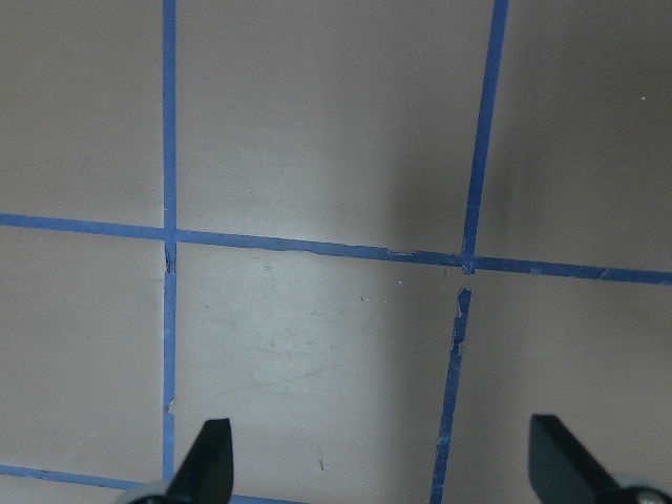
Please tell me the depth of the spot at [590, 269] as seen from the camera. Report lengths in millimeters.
376 millimeters
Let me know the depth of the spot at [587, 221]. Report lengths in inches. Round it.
15 inches
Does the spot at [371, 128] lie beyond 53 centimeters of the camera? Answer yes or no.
No
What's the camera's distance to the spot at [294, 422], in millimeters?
421 millimeters
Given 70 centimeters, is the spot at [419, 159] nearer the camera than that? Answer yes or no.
Yes
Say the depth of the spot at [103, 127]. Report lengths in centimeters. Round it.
38 centimeters
